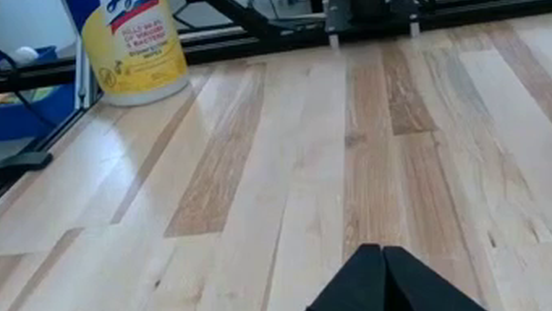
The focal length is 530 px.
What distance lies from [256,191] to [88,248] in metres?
0.132

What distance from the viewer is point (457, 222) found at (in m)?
0.335

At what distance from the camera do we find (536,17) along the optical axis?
661 millimetres

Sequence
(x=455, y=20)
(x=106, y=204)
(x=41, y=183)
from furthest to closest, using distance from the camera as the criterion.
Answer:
1. (x=455, y=20)
2. (x=41, y=183)
3. (x=106, y=204)

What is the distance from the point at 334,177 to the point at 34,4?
3750 millimetres

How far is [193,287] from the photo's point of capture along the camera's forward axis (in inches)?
13.29

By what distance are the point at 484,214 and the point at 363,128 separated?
16.8 cm

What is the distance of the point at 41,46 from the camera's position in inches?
147.70

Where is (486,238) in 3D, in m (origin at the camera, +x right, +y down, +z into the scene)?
(0.132, 0.052, 0.315)

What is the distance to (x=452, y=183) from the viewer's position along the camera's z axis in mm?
375

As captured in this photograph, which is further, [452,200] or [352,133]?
[352,133]

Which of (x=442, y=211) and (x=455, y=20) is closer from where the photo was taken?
(x=442, y=211)

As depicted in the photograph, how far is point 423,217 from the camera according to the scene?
0.348m

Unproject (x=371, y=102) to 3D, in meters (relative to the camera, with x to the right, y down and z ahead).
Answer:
(0.098, -0.053, 0.527)

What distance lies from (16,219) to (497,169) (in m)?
0.397

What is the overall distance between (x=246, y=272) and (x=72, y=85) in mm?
577

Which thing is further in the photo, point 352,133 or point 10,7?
point 10,7

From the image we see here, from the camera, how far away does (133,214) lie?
432 millimetres

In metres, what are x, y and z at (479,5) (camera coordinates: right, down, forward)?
(0.282, -0.206, 0.705)

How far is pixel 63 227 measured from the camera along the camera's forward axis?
0.437 m

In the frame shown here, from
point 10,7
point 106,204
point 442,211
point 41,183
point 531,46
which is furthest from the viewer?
point 10,7

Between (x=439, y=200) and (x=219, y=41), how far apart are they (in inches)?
19.53

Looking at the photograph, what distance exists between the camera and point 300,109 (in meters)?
0.551
